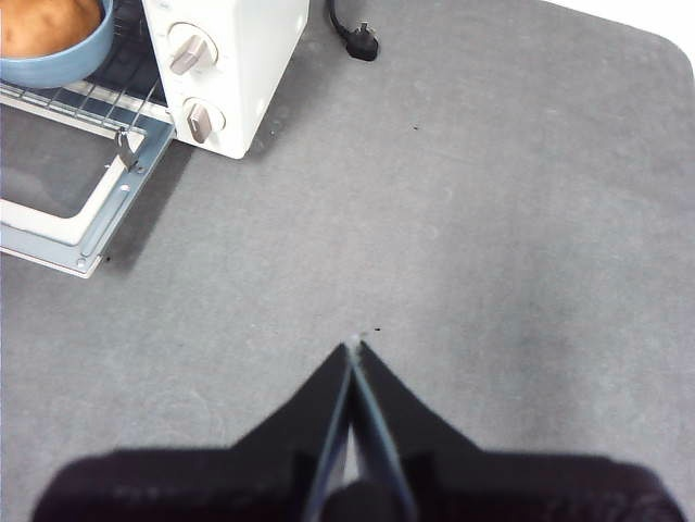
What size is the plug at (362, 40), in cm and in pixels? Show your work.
Real size ≈ 4.4 cm
Edges: (362, 23), (362, 59)
Size in pixels = 59 − 23 = 36 px
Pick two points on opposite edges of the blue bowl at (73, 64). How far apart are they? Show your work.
Real size ≈ 8.4 cm
Edges: (15, 84), (113, 27)
Size in pixels = √((113 − 15)² + (84 − 27)²) = 113 px
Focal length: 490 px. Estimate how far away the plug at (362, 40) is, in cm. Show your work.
Distance from the camera = focal length × real size ÷ size in pixels = 490 × 4.4 ÷ 36 = 59.9 cm
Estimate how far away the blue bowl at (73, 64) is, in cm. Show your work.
Distance from the camera = focal length × real size ÷ size in pixels = 490 × 8.4 ÷ 113 = 36.4 cm
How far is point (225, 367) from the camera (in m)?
0.415
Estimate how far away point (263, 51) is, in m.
0.422
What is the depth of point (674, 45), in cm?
71.6
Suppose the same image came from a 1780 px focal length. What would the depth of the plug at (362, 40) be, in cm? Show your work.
Distance from the camera = focal length × real size ÷ size in pixels = 1780 × 4.4 ÷ 36 = 217.6 cm
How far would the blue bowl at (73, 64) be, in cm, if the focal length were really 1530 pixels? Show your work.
Distance from the camera = focal length × real size ÷ size in pixels = 1530 × 8.4 ÷ 113 = 113.7 cm
